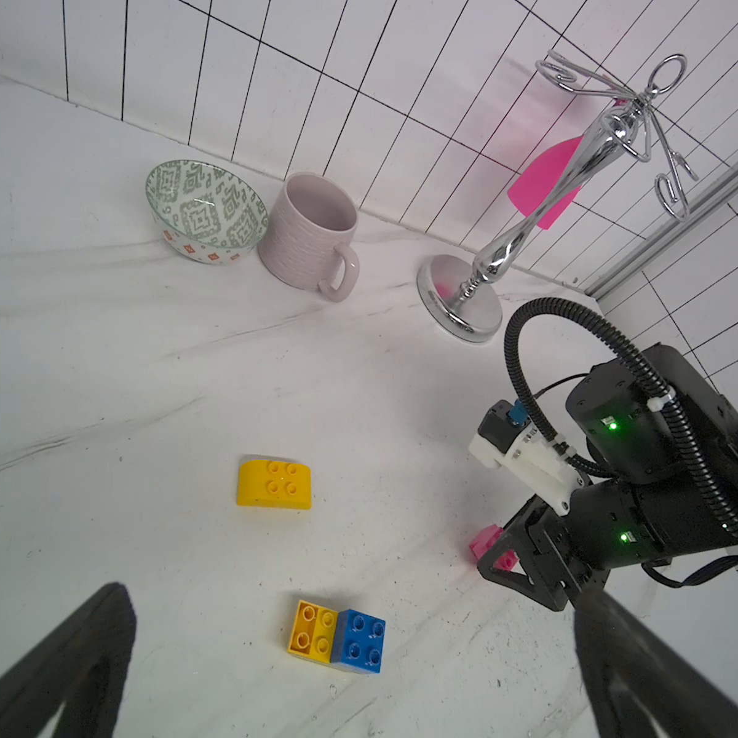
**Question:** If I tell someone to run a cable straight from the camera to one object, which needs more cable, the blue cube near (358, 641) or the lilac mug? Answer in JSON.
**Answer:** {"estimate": "the lilac mug"}

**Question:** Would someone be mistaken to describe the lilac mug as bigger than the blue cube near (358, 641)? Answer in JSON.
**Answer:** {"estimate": "no"}

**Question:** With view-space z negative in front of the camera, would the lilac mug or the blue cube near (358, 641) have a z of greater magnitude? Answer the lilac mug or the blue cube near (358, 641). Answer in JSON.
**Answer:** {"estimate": "the lilac mug"}

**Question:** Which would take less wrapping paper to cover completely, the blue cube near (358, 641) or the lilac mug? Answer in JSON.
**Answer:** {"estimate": "the blue cube"}

